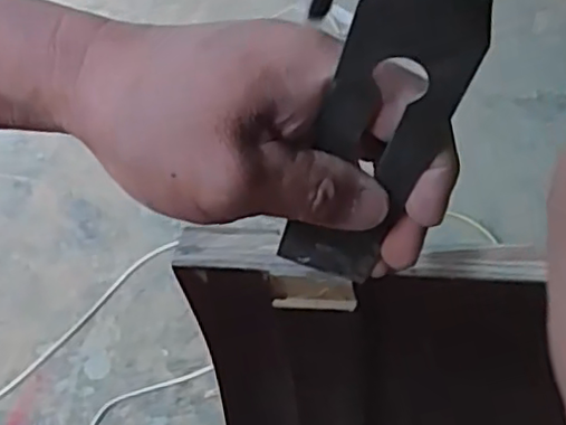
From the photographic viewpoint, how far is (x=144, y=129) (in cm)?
24.7

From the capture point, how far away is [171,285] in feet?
5.637

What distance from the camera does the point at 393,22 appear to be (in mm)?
222

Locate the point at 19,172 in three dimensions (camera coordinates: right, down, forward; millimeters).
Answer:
(-699, -105, 1959)

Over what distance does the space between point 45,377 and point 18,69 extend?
1.446 m

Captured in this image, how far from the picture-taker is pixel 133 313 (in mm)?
1707

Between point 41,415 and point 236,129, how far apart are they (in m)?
1.455

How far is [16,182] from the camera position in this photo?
1.949m

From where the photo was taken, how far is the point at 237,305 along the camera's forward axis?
37.1 cm

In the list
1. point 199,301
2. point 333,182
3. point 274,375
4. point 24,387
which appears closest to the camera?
point 333,182

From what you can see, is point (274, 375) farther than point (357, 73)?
Yes

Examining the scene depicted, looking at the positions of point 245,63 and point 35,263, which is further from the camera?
point 35,263

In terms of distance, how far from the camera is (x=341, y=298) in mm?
347

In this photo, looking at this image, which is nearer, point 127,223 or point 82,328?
point 82,328

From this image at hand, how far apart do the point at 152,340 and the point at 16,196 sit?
61.0 centimetres

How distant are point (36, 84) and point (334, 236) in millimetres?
135

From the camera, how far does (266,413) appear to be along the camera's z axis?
0.450 metres

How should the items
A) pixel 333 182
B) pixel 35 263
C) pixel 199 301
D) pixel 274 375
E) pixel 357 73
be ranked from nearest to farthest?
1. pixel 357 73
2. pixel 333 182
3. pixel 199 301
4. pixel 274 375
5. pixel 35 263

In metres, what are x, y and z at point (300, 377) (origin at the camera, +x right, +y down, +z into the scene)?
(0.011, 0.096, 0.419)

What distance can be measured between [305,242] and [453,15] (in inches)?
5.37

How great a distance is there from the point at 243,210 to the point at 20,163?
1.854 metres

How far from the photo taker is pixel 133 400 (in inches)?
61.21

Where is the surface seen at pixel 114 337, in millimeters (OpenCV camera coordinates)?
(-377, 280, 1634)
